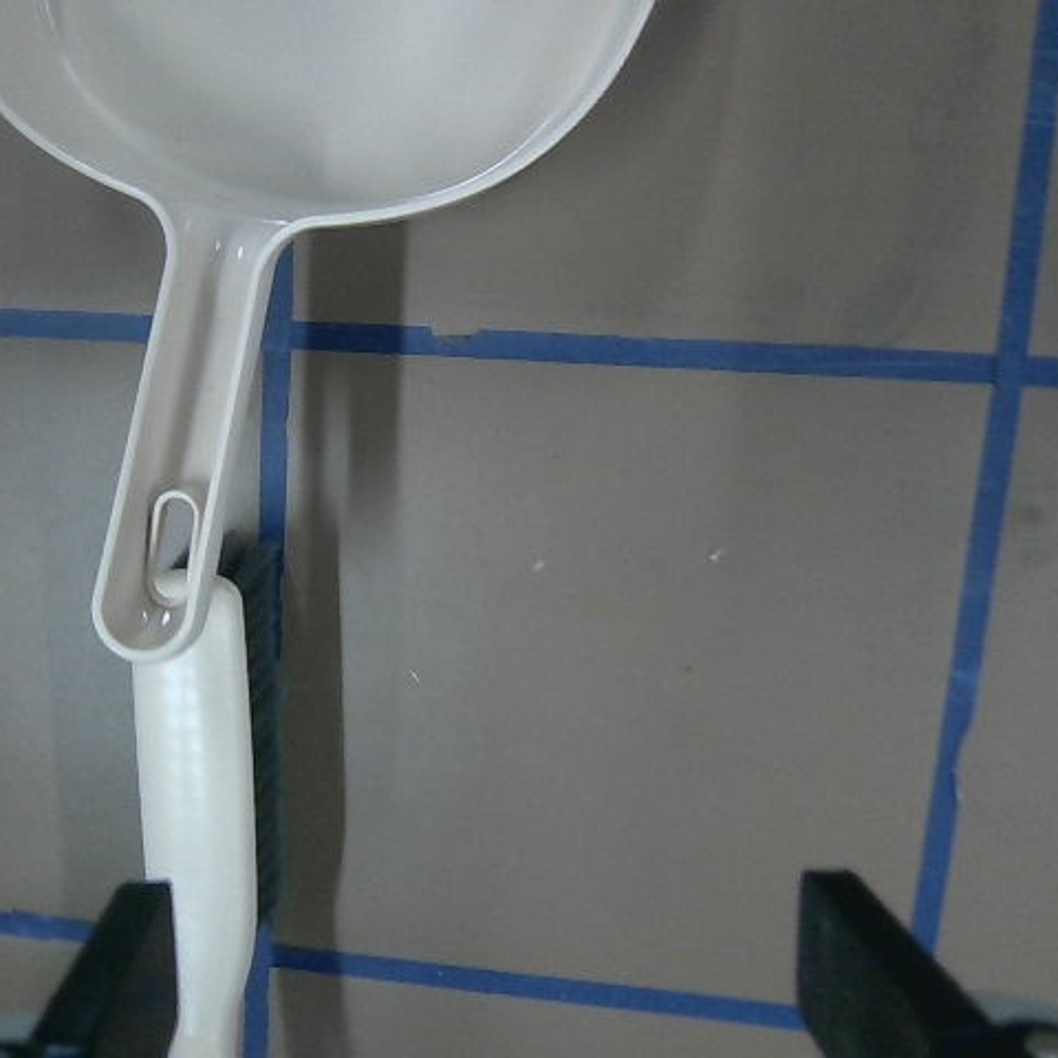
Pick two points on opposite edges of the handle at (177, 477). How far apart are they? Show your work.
Physical size ≈ 12.9 cm
Endpoints: (146, 662), (223, 216)
Size in pixels = √((223 - 146)² + (662 - 216)²) = 453 px
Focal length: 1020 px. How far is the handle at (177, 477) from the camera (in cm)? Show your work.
Distance = focal length × physical size / size in pixels = 1020 × 12.9 / 453 = 29.0 cm
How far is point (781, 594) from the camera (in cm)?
35.1
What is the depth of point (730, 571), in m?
0.35
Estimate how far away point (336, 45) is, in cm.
33.9
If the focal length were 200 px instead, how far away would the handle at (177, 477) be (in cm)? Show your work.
Distance = focal length × physical size / size in pixels = 200 × 12.9 / 453 = 5.7 cm
